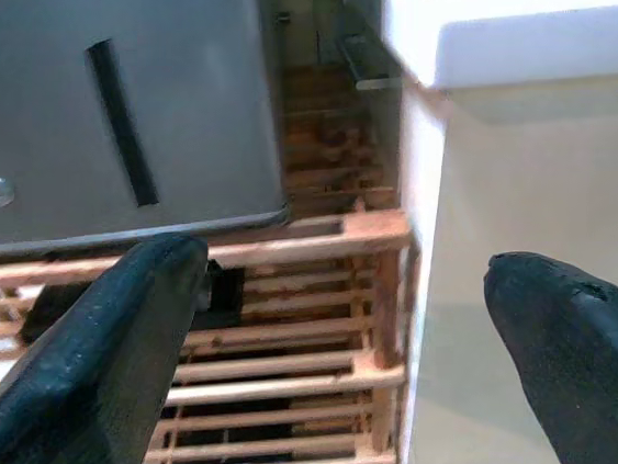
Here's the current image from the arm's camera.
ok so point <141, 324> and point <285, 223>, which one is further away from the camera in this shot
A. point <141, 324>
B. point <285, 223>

B. point <285, 223>

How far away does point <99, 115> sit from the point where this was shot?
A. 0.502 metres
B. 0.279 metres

B. 0.279 metres

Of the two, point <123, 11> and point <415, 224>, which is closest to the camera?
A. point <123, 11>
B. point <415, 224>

A. point <123, 11>

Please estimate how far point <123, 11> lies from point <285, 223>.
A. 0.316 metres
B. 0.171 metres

B. 0.171 metres

